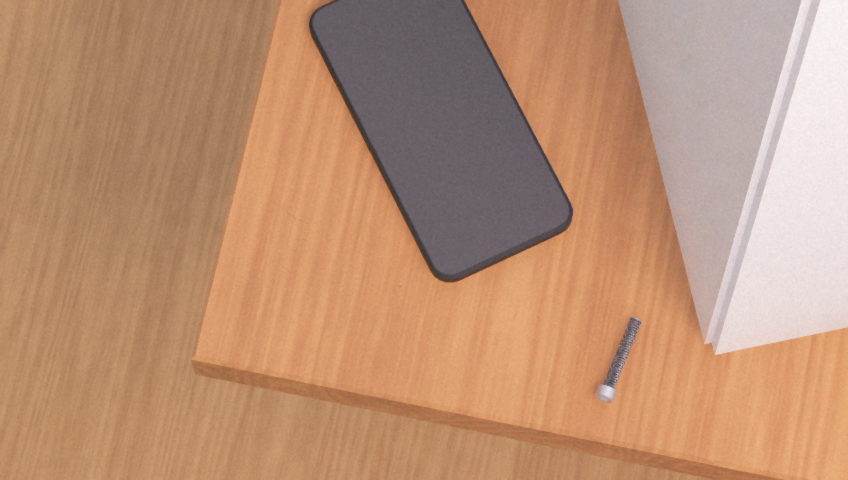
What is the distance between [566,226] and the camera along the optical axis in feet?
4.676

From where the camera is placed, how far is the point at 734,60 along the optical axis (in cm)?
117.6

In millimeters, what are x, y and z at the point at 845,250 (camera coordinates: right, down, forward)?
(179, 4, 1294)

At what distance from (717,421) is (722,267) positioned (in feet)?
0.379

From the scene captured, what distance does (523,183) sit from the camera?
56.31 inches

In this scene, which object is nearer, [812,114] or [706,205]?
[812,114]

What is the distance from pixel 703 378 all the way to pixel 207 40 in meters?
0.874

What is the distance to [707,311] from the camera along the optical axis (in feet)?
4.536

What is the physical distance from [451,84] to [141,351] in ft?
2.417

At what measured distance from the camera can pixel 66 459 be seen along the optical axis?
6.928ft

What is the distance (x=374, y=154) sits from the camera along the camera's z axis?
143.6 centimetres

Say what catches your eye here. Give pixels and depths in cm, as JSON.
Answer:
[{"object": "phone", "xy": [442, 130], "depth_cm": 143.9}]

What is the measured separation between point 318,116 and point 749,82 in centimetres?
34.4

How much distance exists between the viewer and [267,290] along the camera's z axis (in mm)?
1424

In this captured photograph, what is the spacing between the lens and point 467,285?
142.4 centimetres

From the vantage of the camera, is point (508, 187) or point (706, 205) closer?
point (706, 205)

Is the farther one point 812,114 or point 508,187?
point 508,187

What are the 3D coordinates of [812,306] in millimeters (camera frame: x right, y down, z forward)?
(174, 30, 1368)
